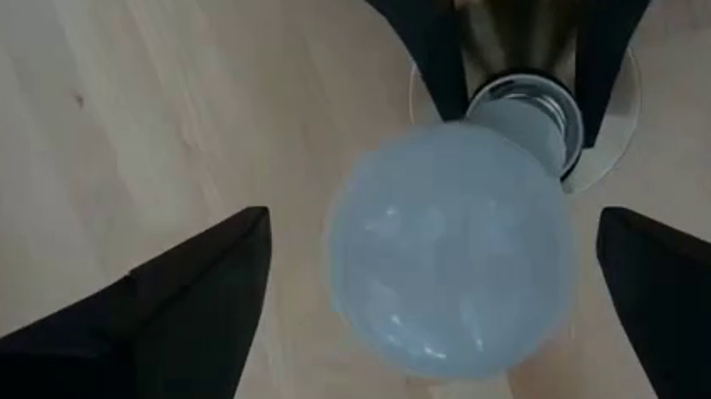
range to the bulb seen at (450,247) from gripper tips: 0.6 cm.
